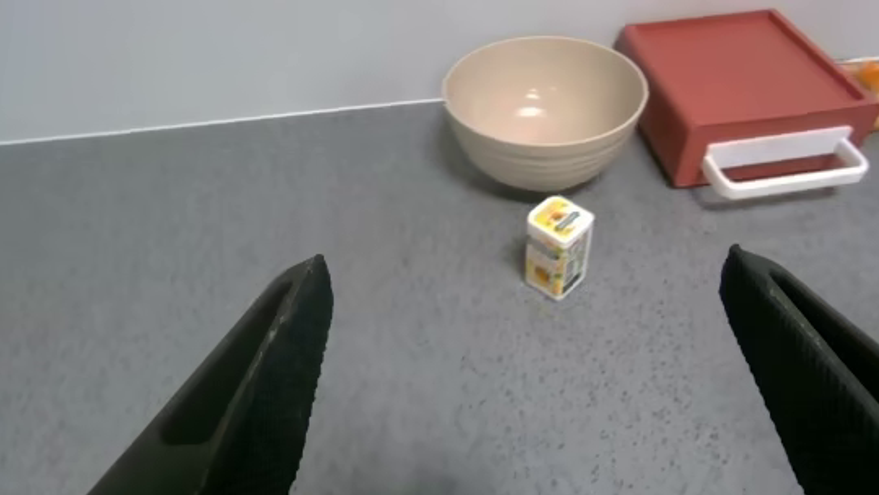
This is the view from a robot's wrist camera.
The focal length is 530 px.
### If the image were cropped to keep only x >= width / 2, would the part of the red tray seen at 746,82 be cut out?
no

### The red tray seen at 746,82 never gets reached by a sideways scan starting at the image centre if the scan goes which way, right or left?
left

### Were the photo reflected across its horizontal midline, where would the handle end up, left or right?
right

